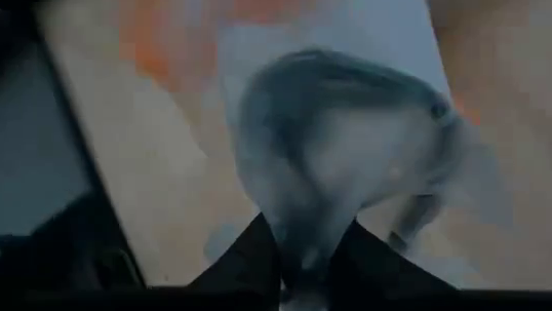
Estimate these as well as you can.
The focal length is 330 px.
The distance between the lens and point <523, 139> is 24 cm.
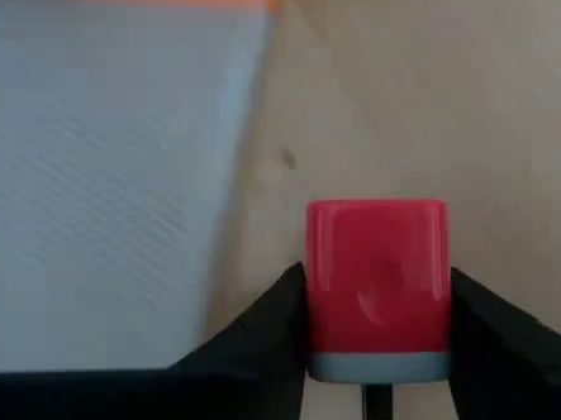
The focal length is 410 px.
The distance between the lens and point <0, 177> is 16 cm.
